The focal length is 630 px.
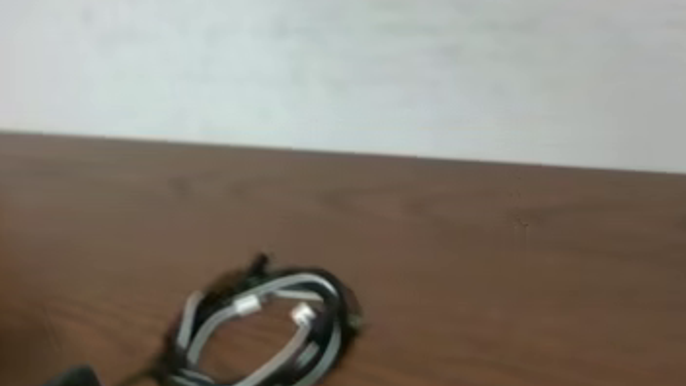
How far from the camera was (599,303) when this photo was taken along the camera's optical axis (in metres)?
0.421

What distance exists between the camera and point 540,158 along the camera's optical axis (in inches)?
24.54

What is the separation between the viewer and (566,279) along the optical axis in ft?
1.476

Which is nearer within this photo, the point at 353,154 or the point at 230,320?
the point at 230,320

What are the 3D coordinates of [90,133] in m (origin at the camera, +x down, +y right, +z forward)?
(-0.081, -0.342, 0.910)

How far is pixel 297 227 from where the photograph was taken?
587 mm

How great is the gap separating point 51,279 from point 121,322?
0.116 m

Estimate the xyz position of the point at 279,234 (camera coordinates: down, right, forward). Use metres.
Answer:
(0.038, -0.055, 0.581)

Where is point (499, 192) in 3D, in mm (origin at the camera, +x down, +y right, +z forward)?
(-1, 149, 587)

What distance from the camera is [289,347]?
41.3 centimetres

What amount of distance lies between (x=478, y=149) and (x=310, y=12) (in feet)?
0.736

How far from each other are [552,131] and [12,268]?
520 mm

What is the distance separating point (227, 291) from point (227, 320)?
2.1 cm

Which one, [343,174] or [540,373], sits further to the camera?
[343,174]

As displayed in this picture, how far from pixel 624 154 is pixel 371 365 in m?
0.340

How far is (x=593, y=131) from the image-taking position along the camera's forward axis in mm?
586

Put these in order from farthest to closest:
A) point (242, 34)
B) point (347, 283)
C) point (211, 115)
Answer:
point (211, 115) → point (242, 34) → point (347, 283)

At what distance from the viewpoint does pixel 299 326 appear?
0.453 m

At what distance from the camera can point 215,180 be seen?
71.4 centimetres

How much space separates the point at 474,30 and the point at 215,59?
0.312 meters

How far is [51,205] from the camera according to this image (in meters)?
0.722

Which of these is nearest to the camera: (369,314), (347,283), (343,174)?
(369,314)
